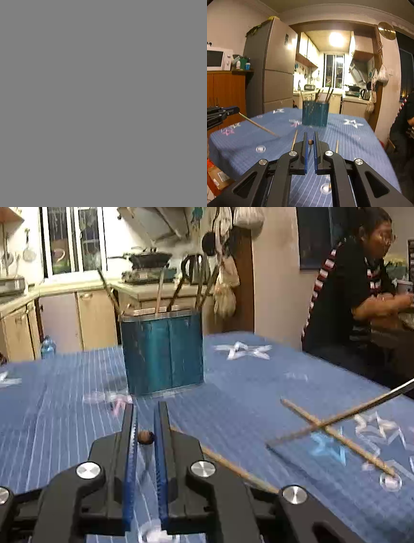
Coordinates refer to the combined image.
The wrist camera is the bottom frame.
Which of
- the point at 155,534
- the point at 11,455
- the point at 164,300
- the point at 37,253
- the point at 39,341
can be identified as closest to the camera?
the point at 155,534

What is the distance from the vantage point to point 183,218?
2120 mm

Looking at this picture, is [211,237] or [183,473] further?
[211,237]

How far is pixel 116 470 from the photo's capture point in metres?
0.079

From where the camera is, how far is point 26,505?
0.061 metres

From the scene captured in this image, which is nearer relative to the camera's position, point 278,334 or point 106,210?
point 278,334

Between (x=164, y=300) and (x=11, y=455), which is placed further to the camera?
(x=164, y=300)

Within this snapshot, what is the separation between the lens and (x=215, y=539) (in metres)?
0.060

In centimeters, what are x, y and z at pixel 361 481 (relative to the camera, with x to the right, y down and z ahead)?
(17.8, 12.1, 28.5)

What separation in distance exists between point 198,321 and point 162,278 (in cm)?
176.5

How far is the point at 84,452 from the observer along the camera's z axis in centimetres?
35.2

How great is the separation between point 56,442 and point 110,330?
2.776 meters

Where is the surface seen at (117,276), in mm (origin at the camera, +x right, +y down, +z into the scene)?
(-982, -1102, 3051)

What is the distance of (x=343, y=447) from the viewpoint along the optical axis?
0.347 metres

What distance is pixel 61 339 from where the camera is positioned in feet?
9.197

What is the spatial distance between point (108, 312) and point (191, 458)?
119.39 inches

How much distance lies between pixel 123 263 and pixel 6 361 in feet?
6.948

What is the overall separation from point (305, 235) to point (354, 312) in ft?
2.863

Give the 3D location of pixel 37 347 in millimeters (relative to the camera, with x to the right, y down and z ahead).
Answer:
(-1461, -218, 2263)

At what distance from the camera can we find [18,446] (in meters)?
0.345

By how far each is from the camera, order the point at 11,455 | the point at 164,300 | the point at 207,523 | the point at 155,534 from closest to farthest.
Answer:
the point at 207,523 < the point at 155,534 < the point at 11,455 < the point at 164,300

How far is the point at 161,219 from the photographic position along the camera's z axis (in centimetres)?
221.2

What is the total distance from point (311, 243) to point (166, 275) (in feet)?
3.636
